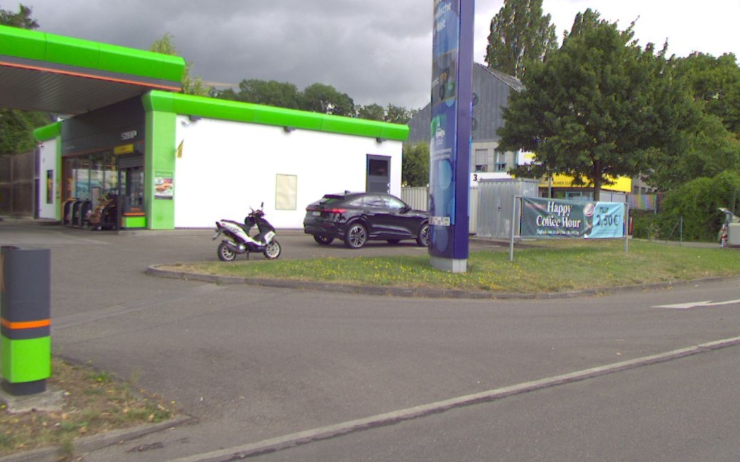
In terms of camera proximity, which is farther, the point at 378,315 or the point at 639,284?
the point at 639,284

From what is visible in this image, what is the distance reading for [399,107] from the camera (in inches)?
2826

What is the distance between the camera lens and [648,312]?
37.1 feet

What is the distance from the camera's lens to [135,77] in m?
20.7

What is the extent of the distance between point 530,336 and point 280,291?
4386 millimetres

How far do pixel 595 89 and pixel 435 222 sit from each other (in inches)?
437

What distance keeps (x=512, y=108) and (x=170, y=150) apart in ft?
38.8

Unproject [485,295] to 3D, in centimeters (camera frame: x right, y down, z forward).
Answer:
(214, 114, 1248)

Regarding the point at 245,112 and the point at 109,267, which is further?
the point at 245,112

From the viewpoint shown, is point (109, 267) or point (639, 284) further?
point (639, 284)

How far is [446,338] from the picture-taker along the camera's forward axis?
27.5ft

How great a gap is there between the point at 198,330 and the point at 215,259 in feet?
18.8

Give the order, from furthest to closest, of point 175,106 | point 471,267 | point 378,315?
1. point 175,106
2. point 471,267
3. point 378,315

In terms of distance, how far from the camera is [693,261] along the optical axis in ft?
61.5

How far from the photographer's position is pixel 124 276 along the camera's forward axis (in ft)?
39.3

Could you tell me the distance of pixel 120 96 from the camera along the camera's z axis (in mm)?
23735

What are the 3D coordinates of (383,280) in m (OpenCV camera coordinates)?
(0.24, 0.87, 12.26)

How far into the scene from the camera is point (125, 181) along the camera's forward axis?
23.2m

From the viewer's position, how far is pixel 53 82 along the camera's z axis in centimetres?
2144

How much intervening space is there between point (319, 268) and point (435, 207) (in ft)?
11.2

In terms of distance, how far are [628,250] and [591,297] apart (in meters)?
6.97

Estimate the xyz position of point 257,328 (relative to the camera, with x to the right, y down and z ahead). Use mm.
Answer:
(-1375, 1153, 8389)

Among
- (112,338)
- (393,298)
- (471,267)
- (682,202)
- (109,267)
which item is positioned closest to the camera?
(112,338)
